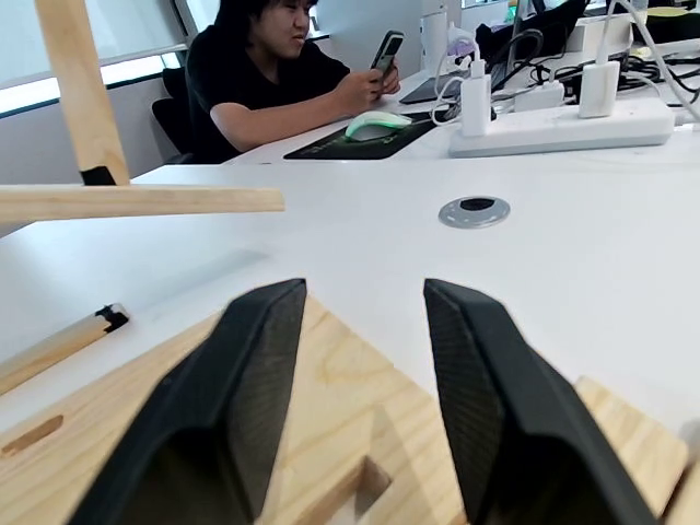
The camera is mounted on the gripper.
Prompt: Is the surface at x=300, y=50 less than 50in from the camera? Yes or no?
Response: Yes

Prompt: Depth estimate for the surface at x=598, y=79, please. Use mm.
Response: Around 333mm

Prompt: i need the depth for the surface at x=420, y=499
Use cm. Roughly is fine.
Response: Around 10cm

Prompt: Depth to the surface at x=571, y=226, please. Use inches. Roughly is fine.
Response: Around 9in

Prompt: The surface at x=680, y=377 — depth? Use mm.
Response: Around 135mm

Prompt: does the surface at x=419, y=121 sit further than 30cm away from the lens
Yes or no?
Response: Yes

